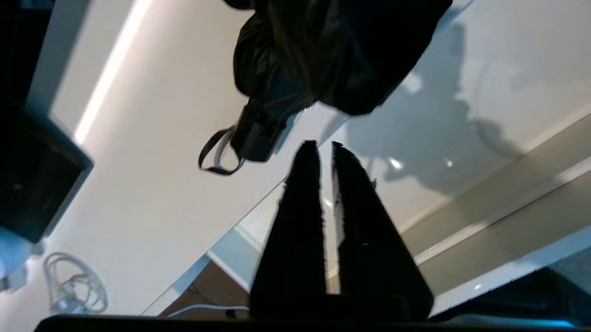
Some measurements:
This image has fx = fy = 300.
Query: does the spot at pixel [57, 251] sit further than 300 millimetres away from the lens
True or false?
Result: True
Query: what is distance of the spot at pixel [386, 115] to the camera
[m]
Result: Approximately 0.353 metres
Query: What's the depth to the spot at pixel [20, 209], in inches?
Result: Approximately 15.8 inches
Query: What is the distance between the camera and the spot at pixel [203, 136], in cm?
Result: Approximately 29.9 centimetres
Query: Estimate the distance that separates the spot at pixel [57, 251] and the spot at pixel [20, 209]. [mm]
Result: Approximately 99 millimetres
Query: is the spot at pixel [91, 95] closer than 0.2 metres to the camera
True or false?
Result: False
